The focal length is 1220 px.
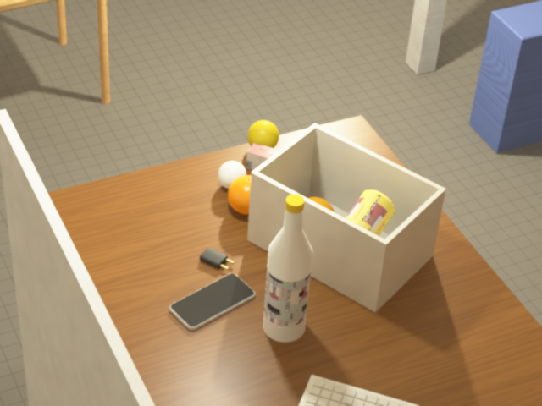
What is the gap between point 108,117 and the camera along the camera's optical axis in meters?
3.932

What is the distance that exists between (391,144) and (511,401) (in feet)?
6.192

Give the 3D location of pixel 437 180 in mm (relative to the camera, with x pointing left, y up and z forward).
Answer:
(-515, 69, 3781)

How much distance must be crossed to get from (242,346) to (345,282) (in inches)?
9.23

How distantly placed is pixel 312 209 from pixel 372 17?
7.862ft

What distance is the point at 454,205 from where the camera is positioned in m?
3.696

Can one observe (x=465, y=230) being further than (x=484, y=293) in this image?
Yes

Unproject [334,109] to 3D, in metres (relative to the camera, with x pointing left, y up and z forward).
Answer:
(-0.211, 0.309, 4.034)

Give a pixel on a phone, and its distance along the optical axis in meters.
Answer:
[212, 301], 2.227 meters

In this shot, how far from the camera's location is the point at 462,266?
234.7 cm

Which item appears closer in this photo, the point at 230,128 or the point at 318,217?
the point at 318,217

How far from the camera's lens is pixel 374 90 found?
4.130 meters

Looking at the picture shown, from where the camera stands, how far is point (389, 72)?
13.829ft

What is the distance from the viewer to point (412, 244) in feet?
7.351

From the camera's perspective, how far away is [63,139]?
12.577ft

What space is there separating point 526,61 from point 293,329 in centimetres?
181.3

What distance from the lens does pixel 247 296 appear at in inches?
88.27

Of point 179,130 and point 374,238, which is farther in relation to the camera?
point 179,130
